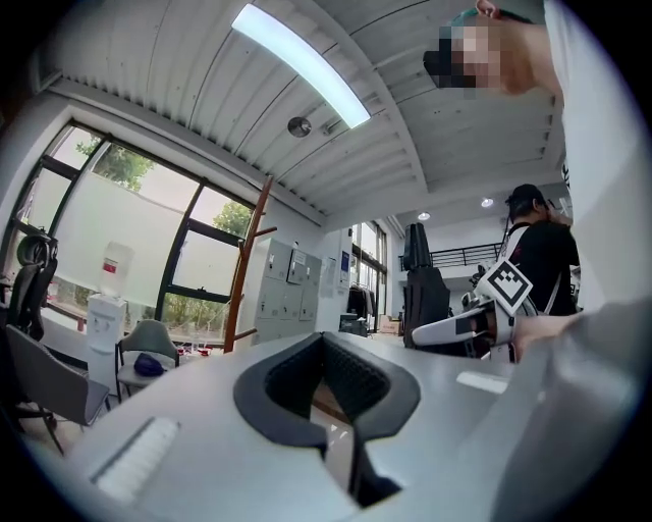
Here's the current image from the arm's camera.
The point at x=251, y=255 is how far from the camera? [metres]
~1.96 m.
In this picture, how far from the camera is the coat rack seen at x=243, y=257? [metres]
~0.52 m.
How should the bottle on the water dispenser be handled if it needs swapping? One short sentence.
Grip it firmly and keep it upright until it's over the dispenser, so it doesn't spill.
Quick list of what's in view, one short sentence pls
There are chairs, a water dispenser, a wooden coat rack, lockers, windows, a ceiling light, two people and a gripper over a table.
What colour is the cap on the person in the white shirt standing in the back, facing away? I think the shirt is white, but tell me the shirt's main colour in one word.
Black
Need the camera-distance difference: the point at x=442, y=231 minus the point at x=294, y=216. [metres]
~3.64 m.
